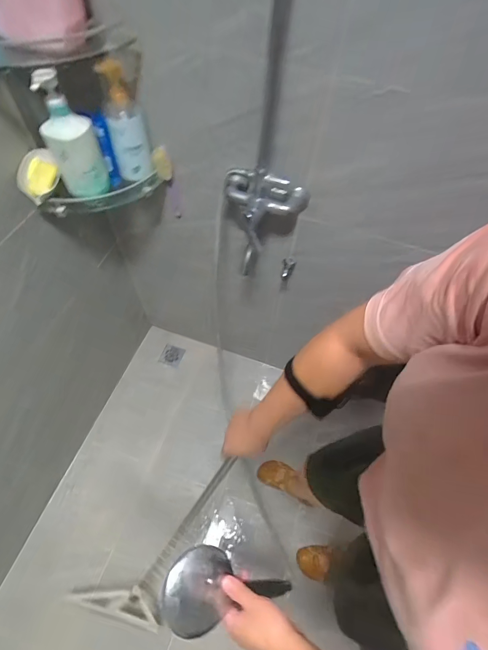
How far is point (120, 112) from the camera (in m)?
0.66
